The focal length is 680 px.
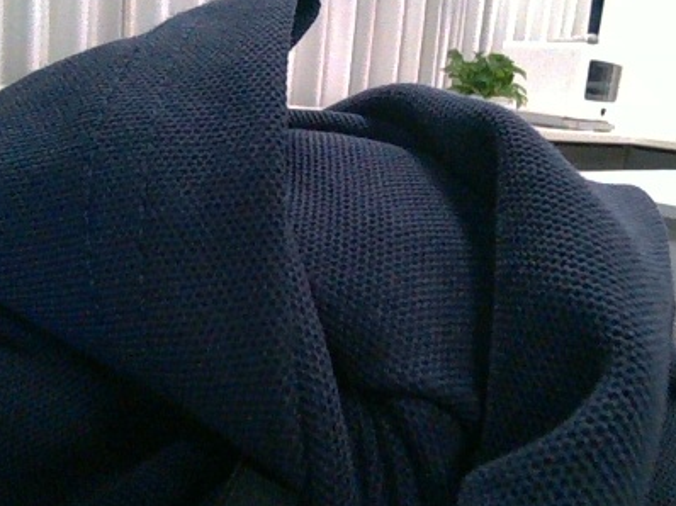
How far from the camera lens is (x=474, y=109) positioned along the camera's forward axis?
86mm

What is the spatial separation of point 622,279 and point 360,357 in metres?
0.028

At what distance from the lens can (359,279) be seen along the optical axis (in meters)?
0.075

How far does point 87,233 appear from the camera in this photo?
0.237 ft

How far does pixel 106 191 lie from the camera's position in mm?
72

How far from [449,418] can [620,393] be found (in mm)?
17

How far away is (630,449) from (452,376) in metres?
0.018

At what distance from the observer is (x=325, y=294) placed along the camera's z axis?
74 millimetres

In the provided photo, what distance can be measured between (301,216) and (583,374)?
3.4cm

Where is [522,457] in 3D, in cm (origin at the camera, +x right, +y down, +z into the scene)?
(1.7, 1.9, 6.4)

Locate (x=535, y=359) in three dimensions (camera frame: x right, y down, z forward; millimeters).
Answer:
(20, 11, 70)

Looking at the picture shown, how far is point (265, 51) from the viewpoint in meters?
0.079

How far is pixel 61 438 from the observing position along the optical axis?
3.13 inches

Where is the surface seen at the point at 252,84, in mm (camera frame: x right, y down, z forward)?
(-10, -19, 76)

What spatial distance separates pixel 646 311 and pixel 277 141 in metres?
0.041

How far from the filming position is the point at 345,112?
98 mm

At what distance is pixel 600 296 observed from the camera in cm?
6.9
